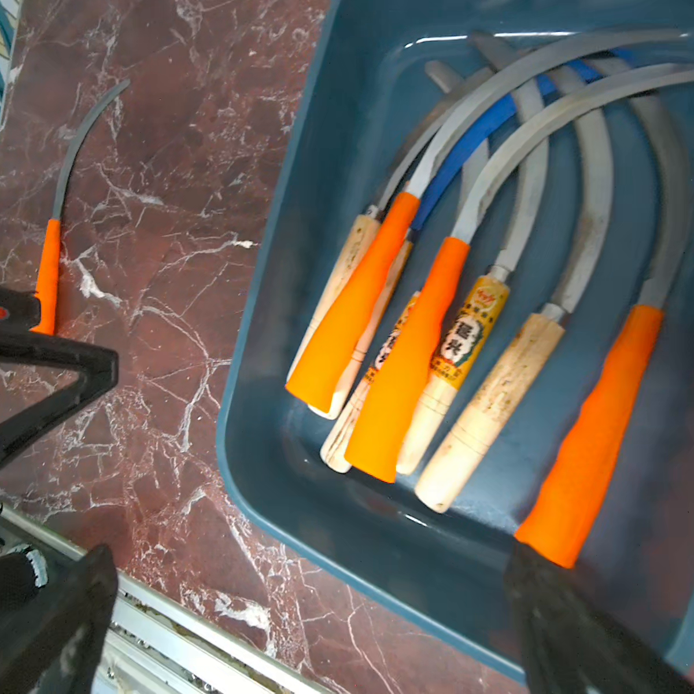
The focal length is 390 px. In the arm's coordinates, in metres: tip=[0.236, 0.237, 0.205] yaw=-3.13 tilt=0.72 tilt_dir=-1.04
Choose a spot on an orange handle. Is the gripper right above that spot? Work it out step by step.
Orange handle: pixel (373, 449)
Where the gripper would land: (414, 466)
Error right in the picture ≈ -0.019 m
Error up in the picture ≈ 0.012 m
Picture right, in the arm's axes = (cos(yaw), sin(yaw)) = (cos(-3.13), sin(-3.13)) = (-1.000, -0.012)
Picture up, in the arm's axes = (-sin(yaw), cos(yaw)) = (0.012, -1.000)
Move = error right * picture right + error up * picture up = -0.019 * (-1.000, -0.012) + 0.012 * (0.012, -1.000) = (0.019, -0.012) m
Target = tip + move = (0.236, 0.237) + (0.019, -0.012) = (0.255, 0.225) m
Length of the move = sqrt(0.019^2 + (-0.012)^2) = 0.022 m
Lined up (within 0.02 m)? 0.022 >= 0.02, so no
